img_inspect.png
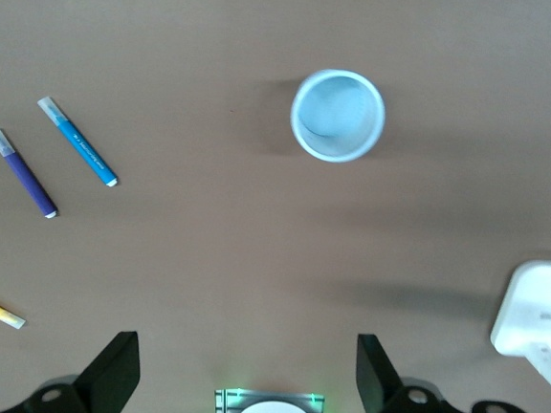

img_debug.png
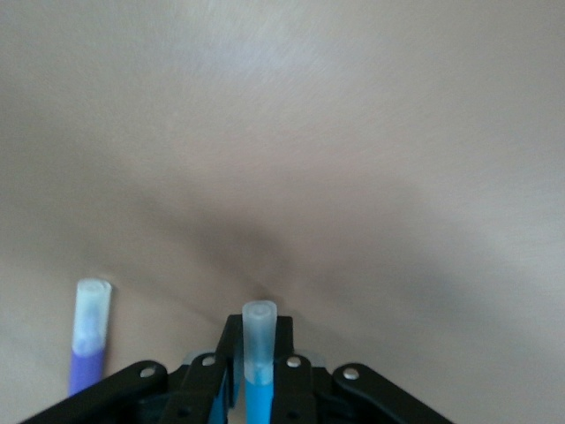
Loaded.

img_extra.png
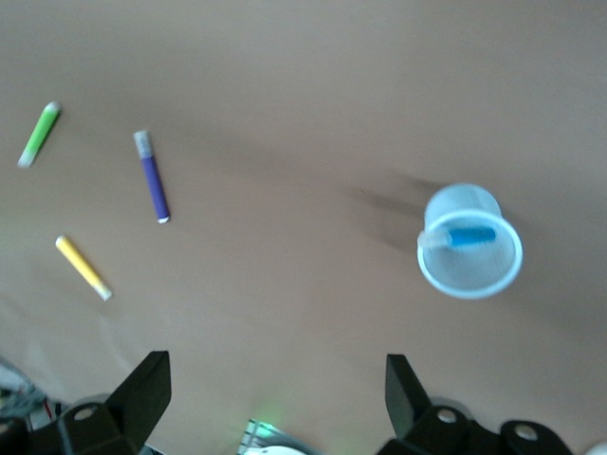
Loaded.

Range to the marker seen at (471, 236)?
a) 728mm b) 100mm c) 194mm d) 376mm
d) 376mm
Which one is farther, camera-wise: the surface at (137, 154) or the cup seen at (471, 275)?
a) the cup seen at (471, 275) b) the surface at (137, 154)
b) the surface at (137, 154)
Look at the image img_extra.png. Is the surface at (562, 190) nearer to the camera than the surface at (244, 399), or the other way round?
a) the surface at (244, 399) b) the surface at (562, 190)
b) the surface at (562, 190)
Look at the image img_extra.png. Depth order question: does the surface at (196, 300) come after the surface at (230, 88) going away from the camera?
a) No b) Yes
b) Yes
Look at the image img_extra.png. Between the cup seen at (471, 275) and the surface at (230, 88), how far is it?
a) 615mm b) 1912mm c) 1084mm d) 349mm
d) 349mm
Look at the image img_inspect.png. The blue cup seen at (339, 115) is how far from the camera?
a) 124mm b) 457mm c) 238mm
b) 457mm
